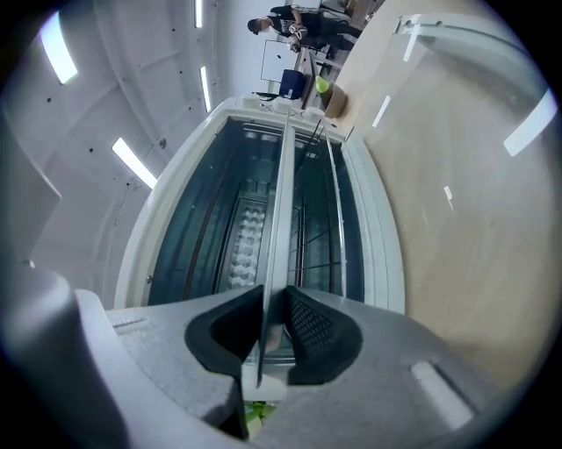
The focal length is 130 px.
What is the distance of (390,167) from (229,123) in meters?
0.26

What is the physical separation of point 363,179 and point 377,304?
0.15 meters

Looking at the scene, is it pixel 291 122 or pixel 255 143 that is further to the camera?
pixel 255 143

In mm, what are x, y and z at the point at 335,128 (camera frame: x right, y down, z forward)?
(110, -182, 214)

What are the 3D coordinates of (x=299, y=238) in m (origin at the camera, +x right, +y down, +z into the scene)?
(0.059, 0.045, 0.356)

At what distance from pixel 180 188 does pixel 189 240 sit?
0.224 ft

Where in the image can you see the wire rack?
(336, 210)

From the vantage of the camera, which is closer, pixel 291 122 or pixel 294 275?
pixel 291 122

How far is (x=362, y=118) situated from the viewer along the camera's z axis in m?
0.20

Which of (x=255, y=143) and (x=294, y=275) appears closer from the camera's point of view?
(x=255, y=143)

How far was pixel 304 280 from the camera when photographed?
11.33 inches

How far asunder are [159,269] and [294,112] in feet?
1.01

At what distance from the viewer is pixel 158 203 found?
10.0 cm

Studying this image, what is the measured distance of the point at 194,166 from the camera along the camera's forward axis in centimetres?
13.7

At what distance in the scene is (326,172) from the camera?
0.824ft

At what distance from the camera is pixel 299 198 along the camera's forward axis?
0.38 meters

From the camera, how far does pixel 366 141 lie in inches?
7.38

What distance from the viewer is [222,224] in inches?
11.75

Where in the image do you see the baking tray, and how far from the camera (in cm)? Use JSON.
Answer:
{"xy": [247, 241], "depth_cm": 35.5}
